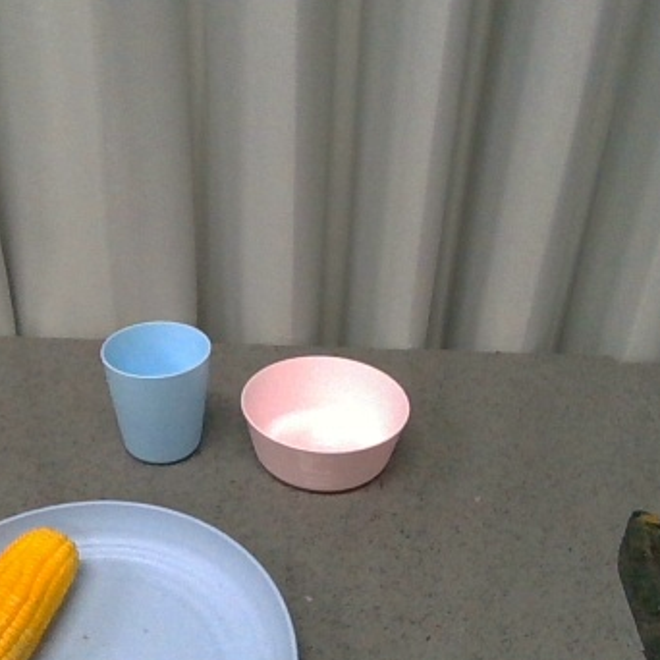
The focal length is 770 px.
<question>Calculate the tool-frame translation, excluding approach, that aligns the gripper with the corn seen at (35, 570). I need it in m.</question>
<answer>Left: 0.112 m; down: 0.238 m</answer>
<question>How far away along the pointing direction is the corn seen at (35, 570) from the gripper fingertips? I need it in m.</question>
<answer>Roughly 0.226 m</answer>
